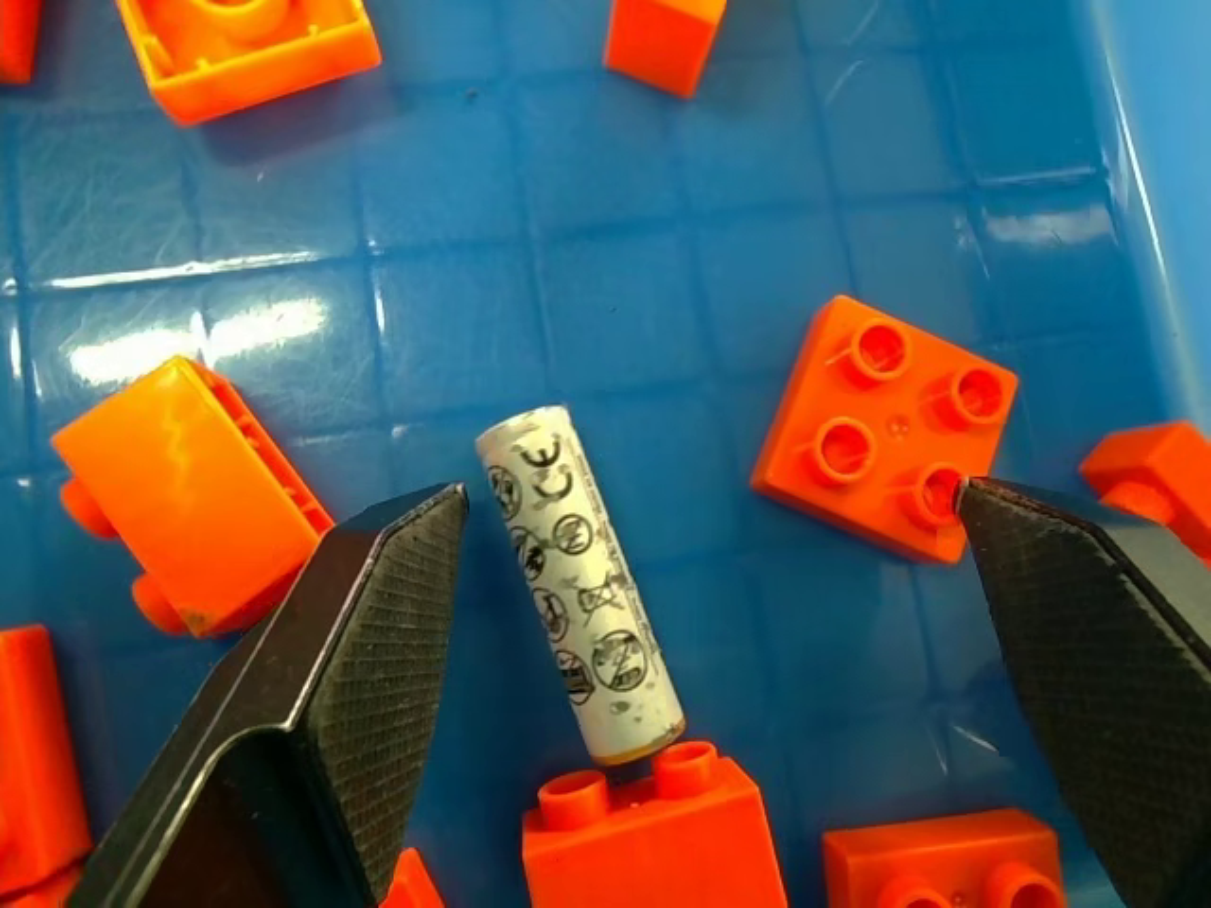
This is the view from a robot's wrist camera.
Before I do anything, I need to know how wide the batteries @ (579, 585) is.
about 0.014 m
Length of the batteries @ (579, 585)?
about 0.049 m
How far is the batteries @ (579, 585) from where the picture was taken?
about 0.101 m
